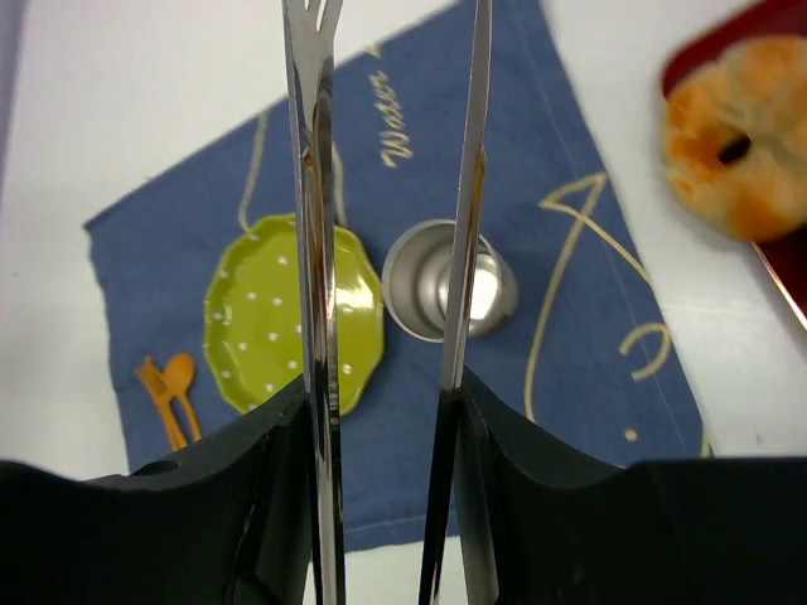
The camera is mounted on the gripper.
How far must I translate sideways so my jaws align with the square red tray at pixel <783, 257>?
Options: right by 23 cm | left by 23 cm
right by 23 cm

Please find the distance between the green dotted plate at pixel <254, 340> and the gripper's fingertips.
Options: 19 cm | 64 cm | 35 cm | 117 cm
35 cm

How far the fingers are from the bread at pixel <735, 119>?
Options: 112 cm | 26 cm | 54 cm
26 cm

How much more must the gripper move forward for its fingers to be level with the square red tray at pixel <783, 257>?
Options: 20 cm | 13 cm | 8 cm | 33 cm
13 cm

